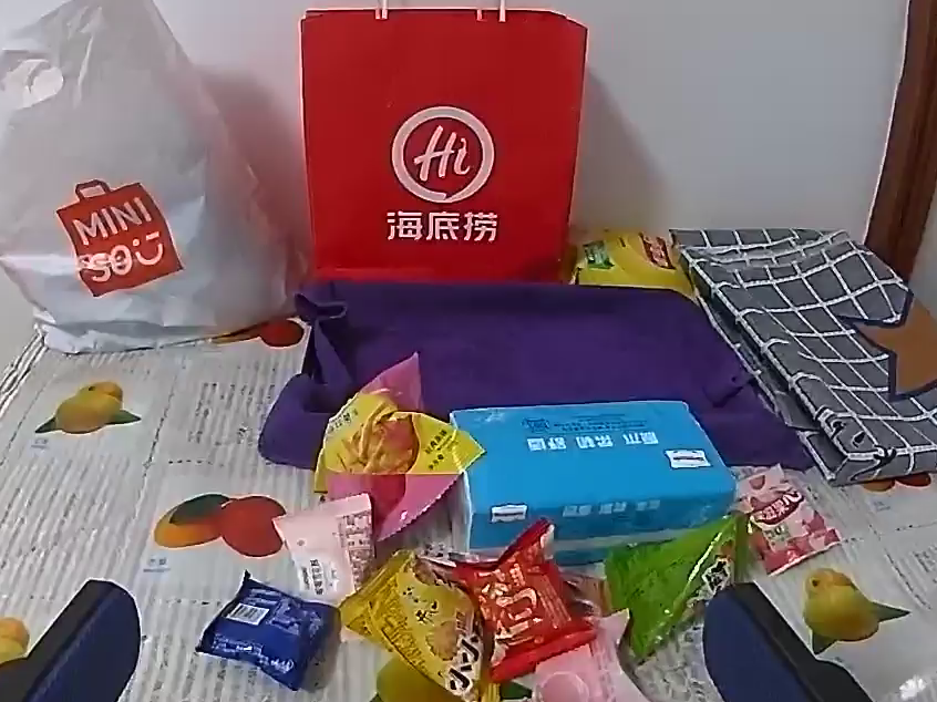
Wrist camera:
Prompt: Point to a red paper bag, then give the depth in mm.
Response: [443, 138], 529 millimeters

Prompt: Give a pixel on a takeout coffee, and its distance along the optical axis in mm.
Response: not found

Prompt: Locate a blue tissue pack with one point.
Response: [589, 472]

